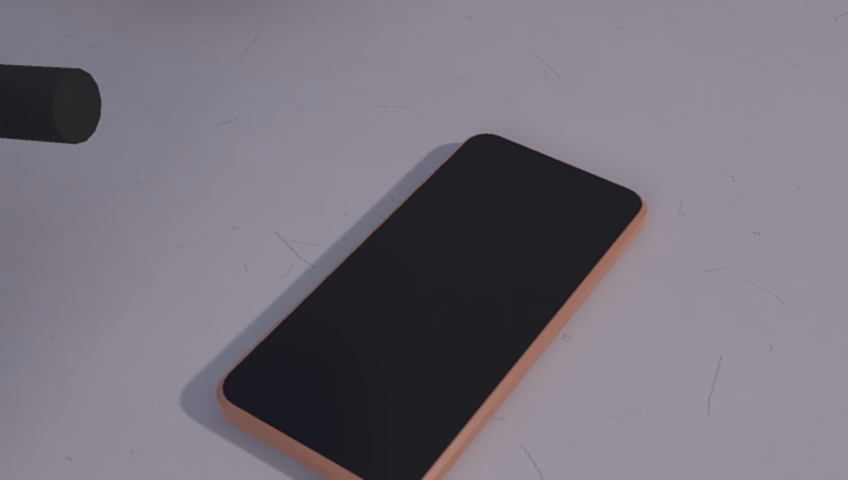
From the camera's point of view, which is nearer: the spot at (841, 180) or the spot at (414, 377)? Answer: spot at (414, 377)
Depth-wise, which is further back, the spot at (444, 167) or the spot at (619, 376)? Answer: spot at (444, 167)
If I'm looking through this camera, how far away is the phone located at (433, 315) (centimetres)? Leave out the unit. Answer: 37.1
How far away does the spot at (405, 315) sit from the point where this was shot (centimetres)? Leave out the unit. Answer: 37.1
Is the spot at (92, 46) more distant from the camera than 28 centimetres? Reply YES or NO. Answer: YES
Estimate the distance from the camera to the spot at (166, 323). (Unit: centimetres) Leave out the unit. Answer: 38.1
